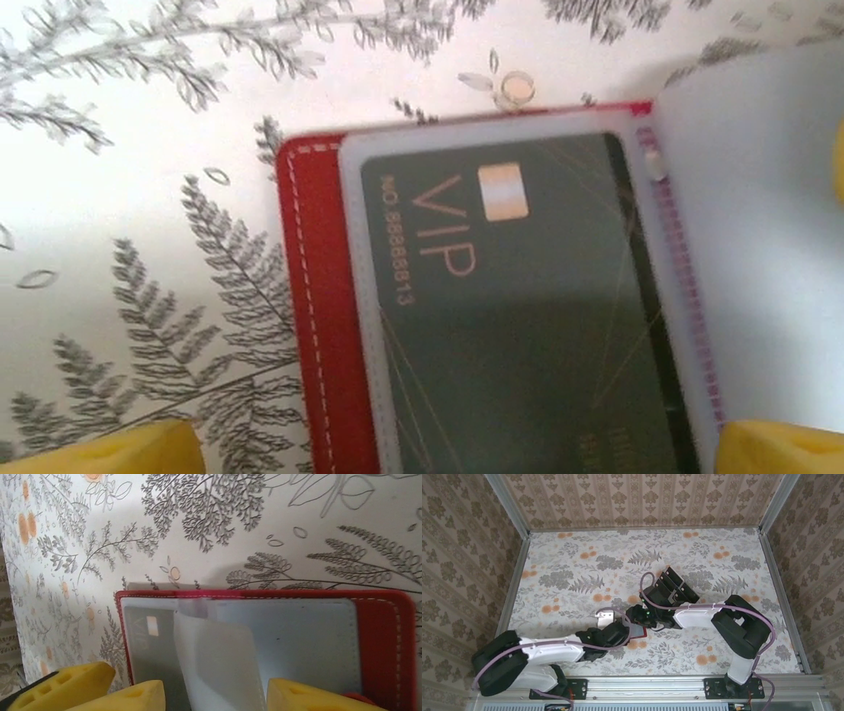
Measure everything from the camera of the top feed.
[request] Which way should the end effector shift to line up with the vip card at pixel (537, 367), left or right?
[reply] right
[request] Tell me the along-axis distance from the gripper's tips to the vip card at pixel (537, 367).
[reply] about 1.4 centimeters
